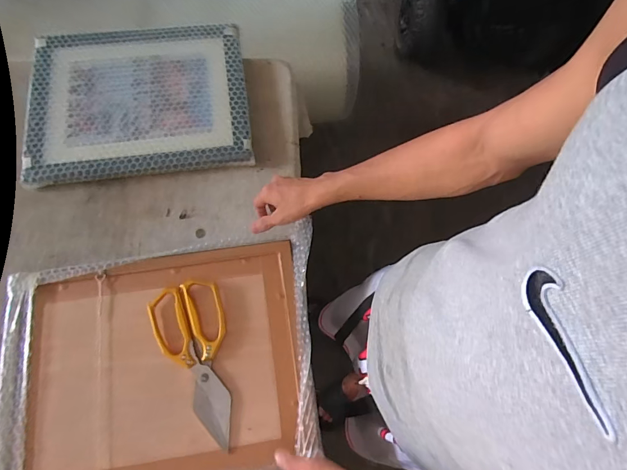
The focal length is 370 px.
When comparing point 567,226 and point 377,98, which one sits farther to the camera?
point 377,98

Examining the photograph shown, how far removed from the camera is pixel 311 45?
2.859 ft

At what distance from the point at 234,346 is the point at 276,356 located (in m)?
0.061

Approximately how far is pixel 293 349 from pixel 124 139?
0.442m

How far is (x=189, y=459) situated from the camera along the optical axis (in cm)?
48.1

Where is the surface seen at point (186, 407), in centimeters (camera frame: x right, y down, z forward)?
(-17.1, 23.4, 50.1)

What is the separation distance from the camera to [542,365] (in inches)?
7.84

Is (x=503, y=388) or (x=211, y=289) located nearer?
(x=503, y=388)

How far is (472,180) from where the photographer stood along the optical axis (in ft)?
1.296

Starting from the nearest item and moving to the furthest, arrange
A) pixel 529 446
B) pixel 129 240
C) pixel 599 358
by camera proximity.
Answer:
pixel 599 358
pixel 529 446
pixel 129 240

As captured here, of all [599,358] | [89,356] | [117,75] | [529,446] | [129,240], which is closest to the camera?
[599,358]

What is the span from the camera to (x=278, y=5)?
875 millimetres

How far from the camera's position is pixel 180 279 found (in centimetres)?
55.3

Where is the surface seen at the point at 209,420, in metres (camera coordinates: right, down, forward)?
(-0.138, 0.247, 0.492)

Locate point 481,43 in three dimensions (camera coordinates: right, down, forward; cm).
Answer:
(67.1, -76.4, 148.3)

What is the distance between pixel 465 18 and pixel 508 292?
5.023 feet

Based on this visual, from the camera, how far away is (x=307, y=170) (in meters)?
1.588

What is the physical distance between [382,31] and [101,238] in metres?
1.705

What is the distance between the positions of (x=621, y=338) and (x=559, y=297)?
32 mm

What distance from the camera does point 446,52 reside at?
60.60 inches

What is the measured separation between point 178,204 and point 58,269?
0.640 feet

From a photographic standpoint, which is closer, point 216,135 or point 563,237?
point 563,237

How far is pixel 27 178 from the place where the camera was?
58.3 centimetres
